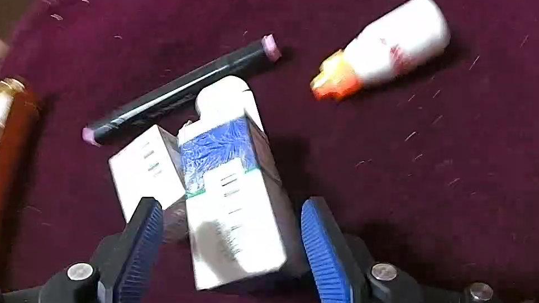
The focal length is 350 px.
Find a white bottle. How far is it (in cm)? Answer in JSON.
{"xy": [410, 36], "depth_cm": 13.2}
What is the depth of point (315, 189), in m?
0.152
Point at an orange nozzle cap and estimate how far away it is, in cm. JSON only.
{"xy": [335, 81], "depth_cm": 15.6}
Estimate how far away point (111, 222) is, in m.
0.202
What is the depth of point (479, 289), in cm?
6.3
